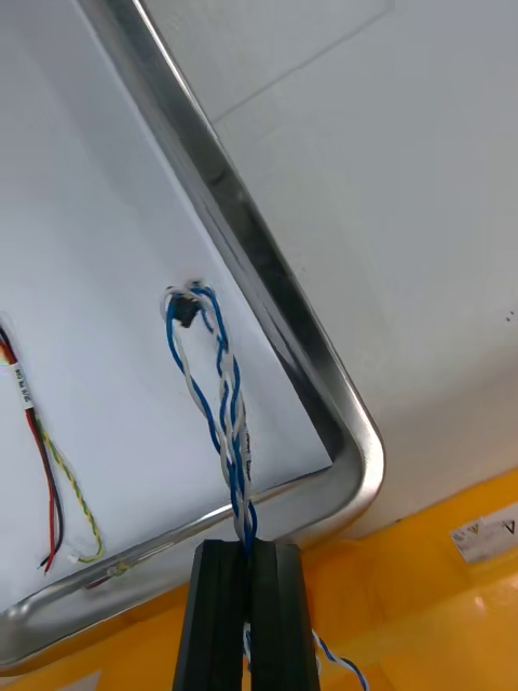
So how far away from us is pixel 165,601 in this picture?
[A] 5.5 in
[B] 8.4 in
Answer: B
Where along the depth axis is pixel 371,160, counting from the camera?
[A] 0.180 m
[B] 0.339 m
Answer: A
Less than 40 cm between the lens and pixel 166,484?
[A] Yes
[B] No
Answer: A
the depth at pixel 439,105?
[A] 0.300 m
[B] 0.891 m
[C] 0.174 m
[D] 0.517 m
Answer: C
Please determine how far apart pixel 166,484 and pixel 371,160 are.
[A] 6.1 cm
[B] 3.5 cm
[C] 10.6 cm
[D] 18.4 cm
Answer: D
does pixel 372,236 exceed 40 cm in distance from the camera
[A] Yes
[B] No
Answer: B
